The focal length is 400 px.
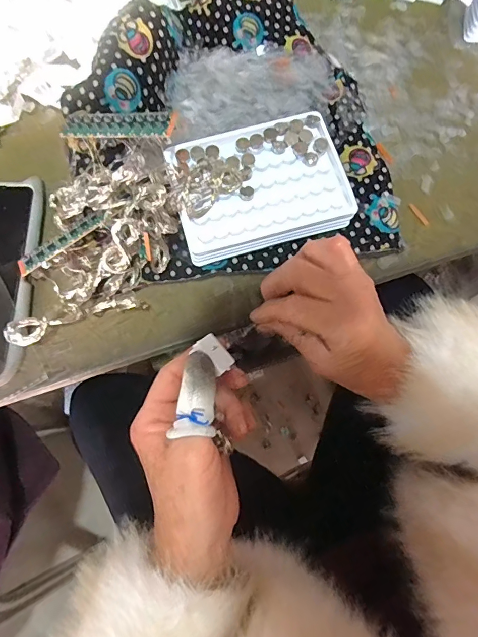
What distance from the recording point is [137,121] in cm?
30.4

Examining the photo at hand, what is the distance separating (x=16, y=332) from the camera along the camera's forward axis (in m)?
0.286

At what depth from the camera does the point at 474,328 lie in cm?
29.1

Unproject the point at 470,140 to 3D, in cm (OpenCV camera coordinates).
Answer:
(20.8, -16.0, 36.2)

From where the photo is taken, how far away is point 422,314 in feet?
1.019

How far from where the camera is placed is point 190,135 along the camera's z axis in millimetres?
351

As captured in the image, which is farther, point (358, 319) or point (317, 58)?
point (317, 58)

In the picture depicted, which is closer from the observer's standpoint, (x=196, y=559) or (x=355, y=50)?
(x=196, y=559)

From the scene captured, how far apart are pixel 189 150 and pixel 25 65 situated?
7.67 inches

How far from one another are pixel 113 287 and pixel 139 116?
130 millimetres

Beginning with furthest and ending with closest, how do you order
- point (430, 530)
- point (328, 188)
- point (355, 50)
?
1. point (355, 50)
2. point (328, 188)
3. point (430, 530)

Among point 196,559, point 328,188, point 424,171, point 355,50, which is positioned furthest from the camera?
point 355,50

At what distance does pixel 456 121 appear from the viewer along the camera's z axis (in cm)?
36.8

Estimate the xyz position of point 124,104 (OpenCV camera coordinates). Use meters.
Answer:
(-0.096, -0.179, 0.338)

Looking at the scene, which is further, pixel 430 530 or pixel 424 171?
pixel 424 171

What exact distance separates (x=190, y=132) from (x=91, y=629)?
364 mm

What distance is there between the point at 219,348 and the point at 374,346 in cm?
10.2

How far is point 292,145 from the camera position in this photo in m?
0.319

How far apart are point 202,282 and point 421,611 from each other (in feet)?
0.858

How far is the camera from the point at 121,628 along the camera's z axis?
22.4 cm

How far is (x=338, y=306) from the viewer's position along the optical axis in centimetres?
26.3

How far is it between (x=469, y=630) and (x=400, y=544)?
73mm

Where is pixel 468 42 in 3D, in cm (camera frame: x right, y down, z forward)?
(22.5, -27.1, 39.6)
